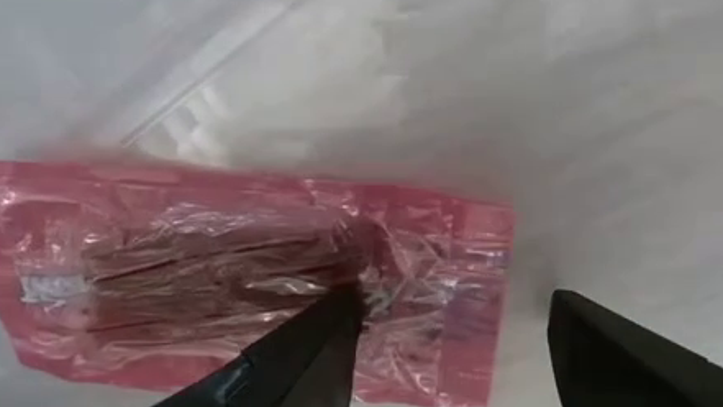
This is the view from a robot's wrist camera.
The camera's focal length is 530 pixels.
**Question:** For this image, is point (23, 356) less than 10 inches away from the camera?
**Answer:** Yes.

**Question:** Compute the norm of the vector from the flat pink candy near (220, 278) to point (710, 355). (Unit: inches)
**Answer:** Approx. 4.1 inches.

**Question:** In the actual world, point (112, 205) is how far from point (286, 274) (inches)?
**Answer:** Approx. 1.5 inches.

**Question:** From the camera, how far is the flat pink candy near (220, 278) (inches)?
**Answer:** Approx. 4.5 inches.

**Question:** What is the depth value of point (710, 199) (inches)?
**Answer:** Approx. 3.8 inches.

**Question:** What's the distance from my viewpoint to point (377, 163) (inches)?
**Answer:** Approx. 4.1 inches.

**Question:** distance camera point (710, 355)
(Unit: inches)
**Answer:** Approx. 4.1 inches.

